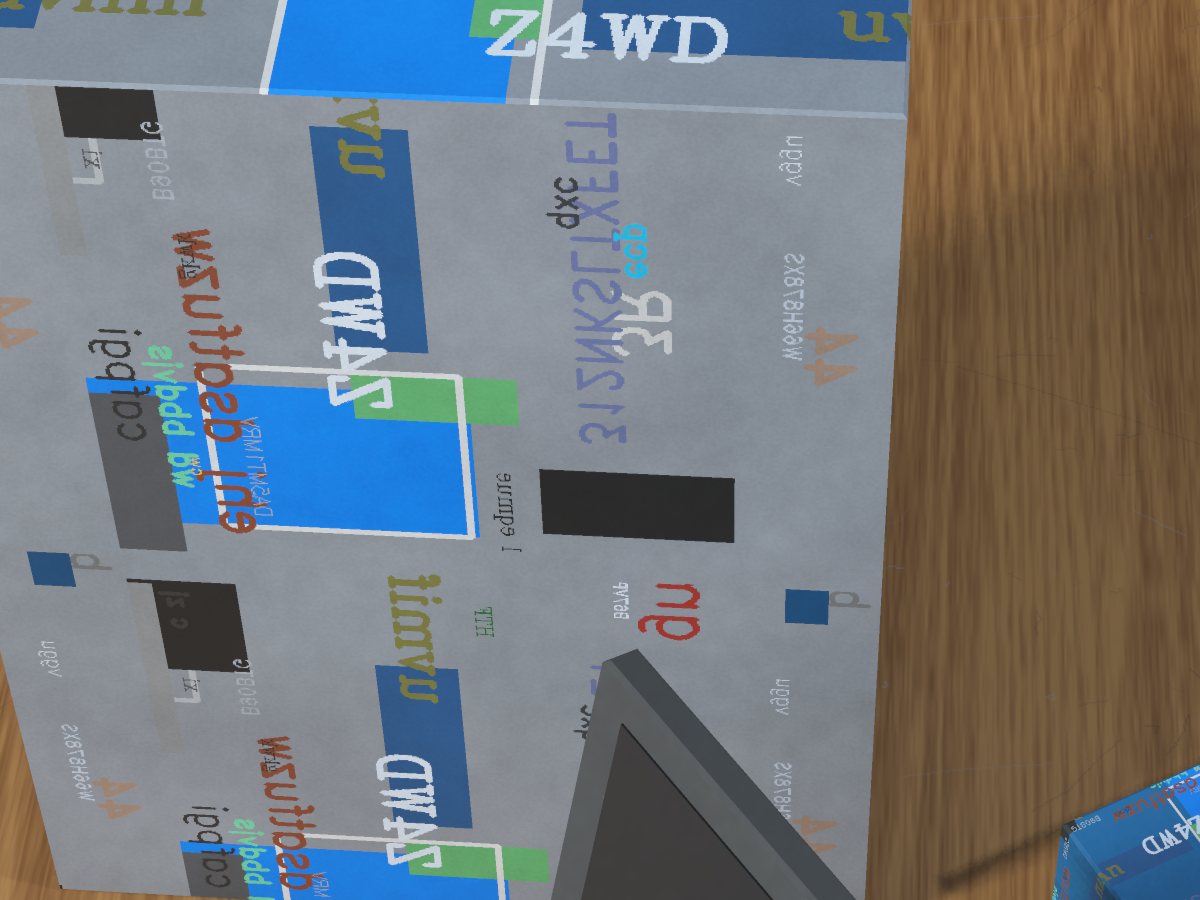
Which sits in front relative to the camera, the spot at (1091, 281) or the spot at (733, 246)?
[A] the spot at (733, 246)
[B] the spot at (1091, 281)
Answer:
[A]
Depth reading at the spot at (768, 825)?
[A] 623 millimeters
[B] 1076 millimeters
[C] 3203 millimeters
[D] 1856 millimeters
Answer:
[A]
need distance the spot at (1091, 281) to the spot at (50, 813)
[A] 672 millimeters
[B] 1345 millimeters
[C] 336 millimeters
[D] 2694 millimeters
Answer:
[C]
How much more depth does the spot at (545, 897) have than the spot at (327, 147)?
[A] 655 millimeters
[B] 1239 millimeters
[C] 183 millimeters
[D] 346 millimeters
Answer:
[C]
